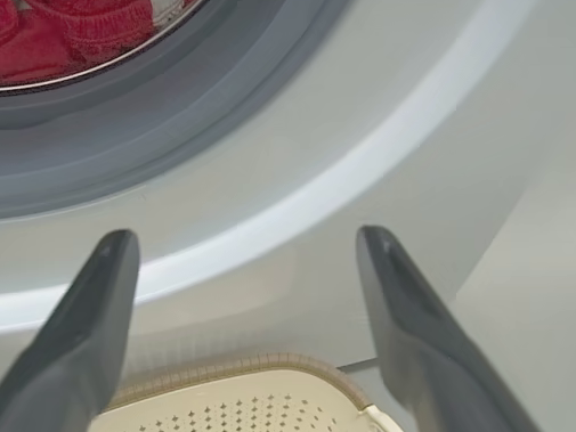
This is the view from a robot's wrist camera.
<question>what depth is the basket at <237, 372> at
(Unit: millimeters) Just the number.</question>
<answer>385</answer>
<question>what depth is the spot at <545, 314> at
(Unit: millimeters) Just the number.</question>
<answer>614</answer>
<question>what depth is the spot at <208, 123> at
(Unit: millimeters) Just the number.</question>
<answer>244</answer>
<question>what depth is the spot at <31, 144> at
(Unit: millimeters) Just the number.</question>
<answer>247</answer>
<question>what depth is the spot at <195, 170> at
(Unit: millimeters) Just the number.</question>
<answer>271</answer>
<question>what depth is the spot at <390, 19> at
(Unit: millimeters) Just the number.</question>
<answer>236</answer>
